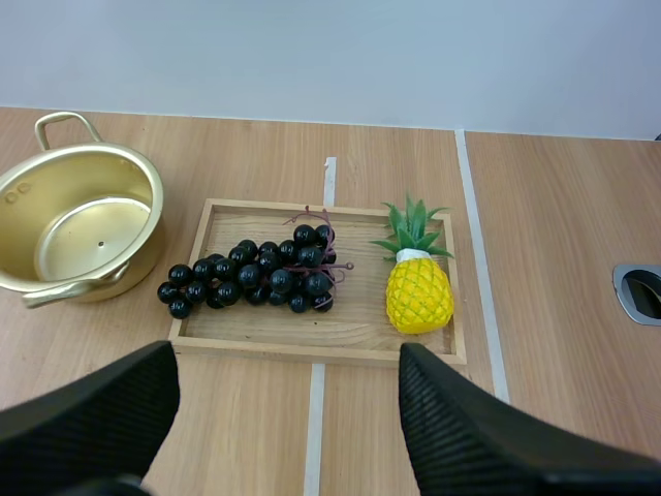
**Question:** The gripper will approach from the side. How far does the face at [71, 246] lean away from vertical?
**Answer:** 86 deg

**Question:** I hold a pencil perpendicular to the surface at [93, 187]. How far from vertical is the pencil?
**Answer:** 77 deg

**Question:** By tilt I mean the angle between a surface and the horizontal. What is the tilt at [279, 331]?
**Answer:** 0 deg

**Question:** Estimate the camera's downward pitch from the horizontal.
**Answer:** 60 deg

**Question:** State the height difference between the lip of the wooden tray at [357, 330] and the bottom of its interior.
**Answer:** 0.6 inches

